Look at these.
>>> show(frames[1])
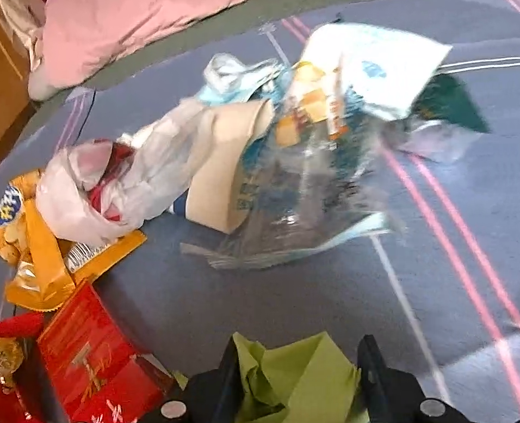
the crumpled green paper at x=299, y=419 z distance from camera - 0.080m
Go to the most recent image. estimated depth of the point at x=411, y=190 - 0.168m
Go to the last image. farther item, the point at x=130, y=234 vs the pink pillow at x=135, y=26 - the pink pillow at x=135, y=26
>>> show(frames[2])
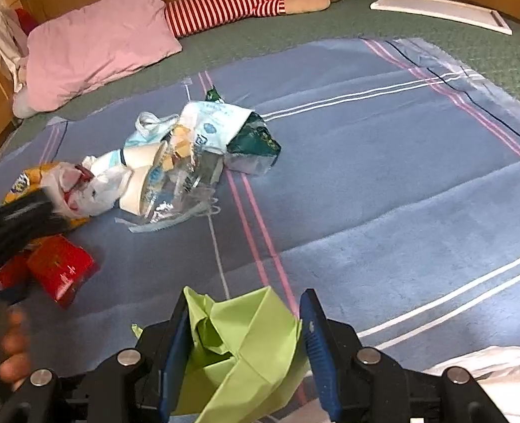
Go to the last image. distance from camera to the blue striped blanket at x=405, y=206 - 0.253m
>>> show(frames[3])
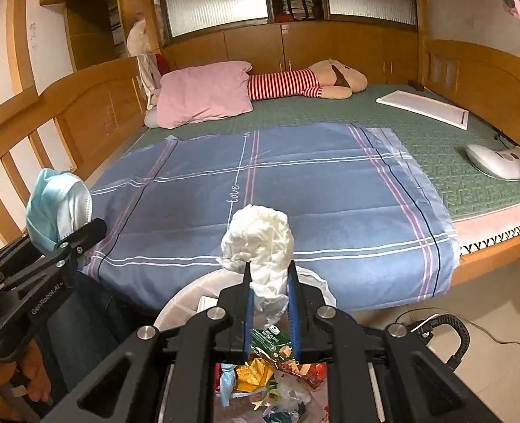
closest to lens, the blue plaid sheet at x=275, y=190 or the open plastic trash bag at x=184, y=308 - the open plastic trash bag
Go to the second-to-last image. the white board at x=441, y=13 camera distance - 0.729m
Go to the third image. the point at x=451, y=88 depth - 0.942m
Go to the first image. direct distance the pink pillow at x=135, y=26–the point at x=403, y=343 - 0.746m
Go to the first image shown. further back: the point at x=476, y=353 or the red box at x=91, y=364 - the red box at x=91, y=364
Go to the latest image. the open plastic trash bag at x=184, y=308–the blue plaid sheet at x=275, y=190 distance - 0.324m
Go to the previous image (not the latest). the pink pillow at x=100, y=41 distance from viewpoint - 0.722m
